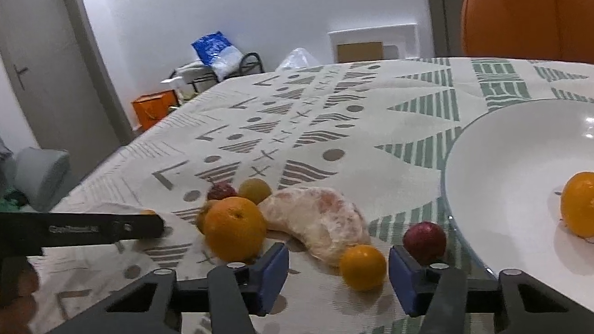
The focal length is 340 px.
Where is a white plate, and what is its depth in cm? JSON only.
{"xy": [522, 142], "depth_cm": 22.2}
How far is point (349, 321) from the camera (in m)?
0.163
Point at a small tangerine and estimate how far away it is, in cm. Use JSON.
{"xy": [363, 267], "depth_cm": 17.0}
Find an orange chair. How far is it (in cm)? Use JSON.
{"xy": [558, 12], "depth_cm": 56.0}
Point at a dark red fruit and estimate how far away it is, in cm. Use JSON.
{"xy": [425, 241], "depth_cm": 17.5}
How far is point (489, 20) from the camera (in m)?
0.561
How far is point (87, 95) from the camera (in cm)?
215.9
